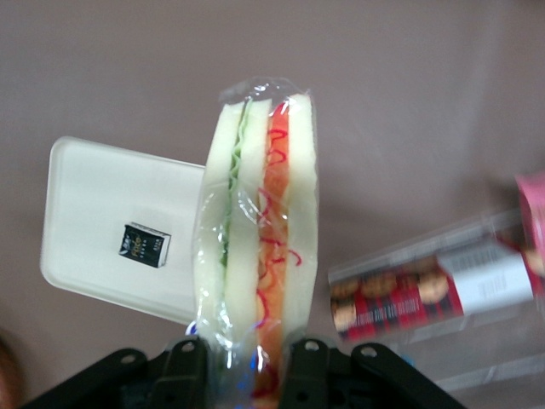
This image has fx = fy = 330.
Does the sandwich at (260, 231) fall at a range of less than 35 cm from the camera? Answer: yes
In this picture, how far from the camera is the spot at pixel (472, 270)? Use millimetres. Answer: 366 mm
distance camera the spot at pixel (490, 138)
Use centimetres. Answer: 44.5 cm
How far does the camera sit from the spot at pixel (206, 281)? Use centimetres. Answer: 13.5 cm
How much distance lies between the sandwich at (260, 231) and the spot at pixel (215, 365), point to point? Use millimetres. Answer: 55 mm
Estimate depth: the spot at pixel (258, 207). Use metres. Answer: 0.148 m
